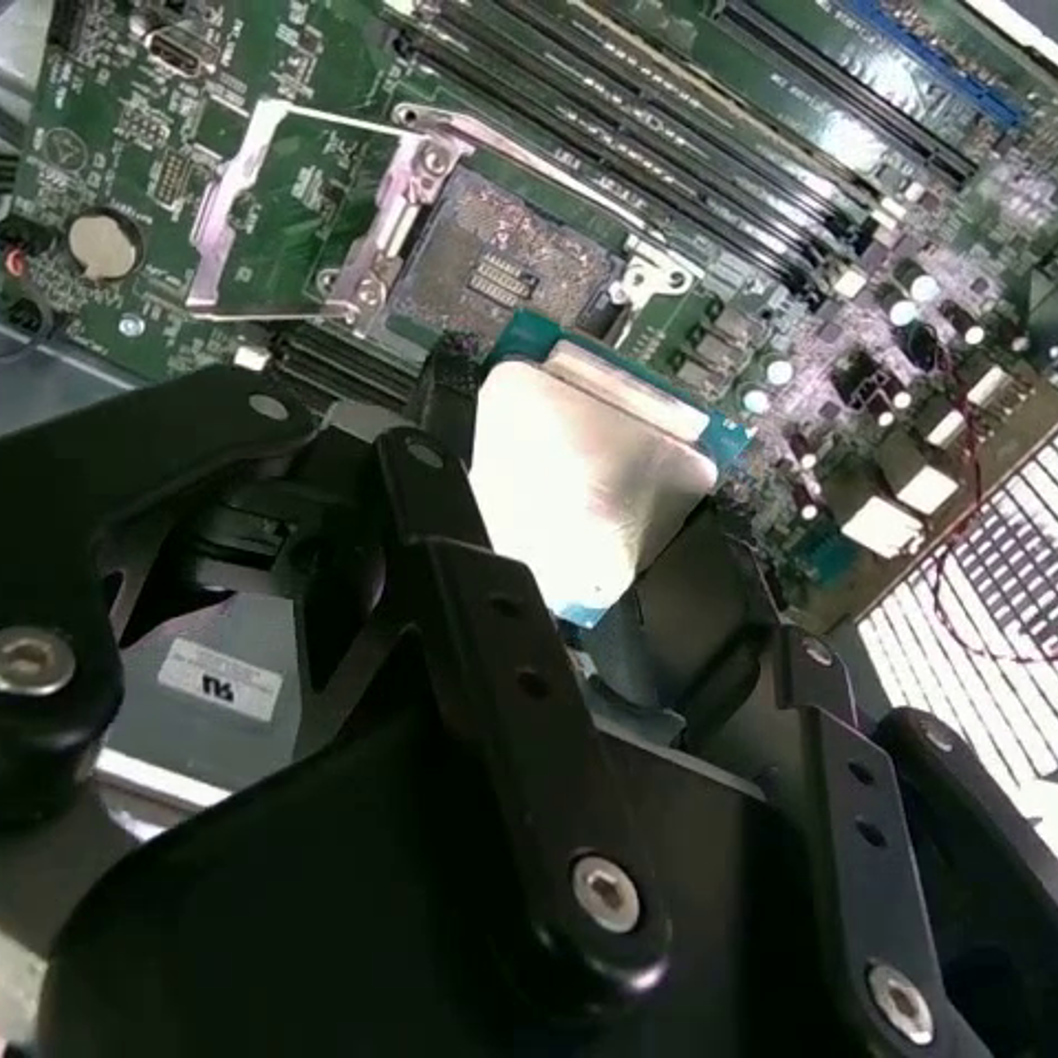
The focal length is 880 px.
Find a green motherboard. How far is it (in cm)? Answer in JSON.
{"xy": [801, 203], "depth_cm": 25.8}
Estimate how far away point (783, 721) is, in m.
0.10
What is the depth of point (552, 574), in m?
0.16
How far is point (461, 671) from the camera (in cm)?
7.6
